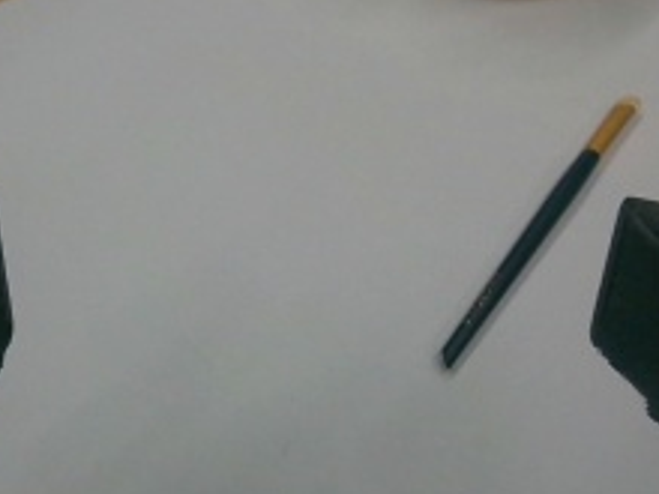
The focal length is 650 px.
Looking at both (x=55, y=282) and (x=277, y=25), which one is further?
(x=277, y=25)

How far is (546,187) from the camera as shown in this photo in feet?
0.760

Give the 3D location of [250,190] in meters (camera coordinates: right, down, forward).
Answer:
(-0.029, -0.021, 0.235)

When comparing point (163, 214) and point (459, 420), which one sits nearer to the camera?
point (459, 420)

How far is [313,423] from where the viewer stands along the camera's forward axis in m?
0.177

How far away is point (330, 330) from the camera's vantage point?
0.196 m

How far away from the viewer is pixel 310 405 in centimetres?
18.0

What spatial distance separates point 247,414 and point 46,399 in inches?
2.35

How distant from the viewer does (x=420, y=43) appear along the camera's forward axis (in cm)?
29.1

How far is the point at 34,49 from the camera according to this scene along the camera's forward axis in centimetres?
30.5

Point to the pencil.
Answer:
(534, 235)

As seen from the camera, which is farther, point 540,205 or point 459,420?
point 540,205

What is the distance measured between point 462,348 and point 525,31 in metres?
0.167

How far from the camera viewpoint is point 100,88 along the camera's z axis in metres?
0.281

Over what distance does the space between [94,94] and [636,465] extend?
243mm

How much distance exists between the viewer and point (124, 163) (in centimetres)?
24.8

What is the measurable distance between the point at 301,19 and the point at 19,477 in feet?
0.763

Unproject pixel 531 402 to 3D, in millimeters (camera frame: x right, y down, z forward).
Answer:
(53, 42, 180)
